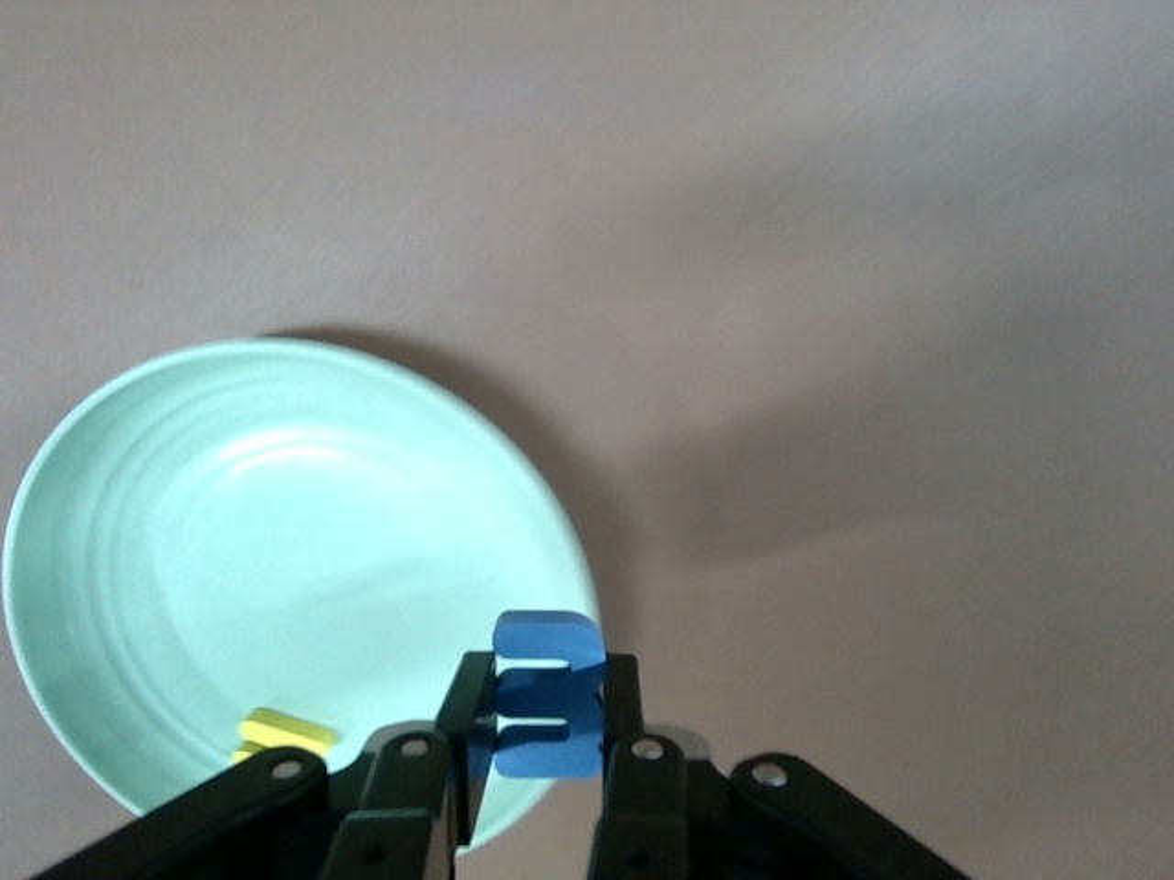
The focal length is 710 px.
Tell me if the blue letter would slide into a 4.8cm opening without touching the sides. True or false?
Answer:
true
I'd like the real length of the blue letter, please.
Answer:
3.5cm
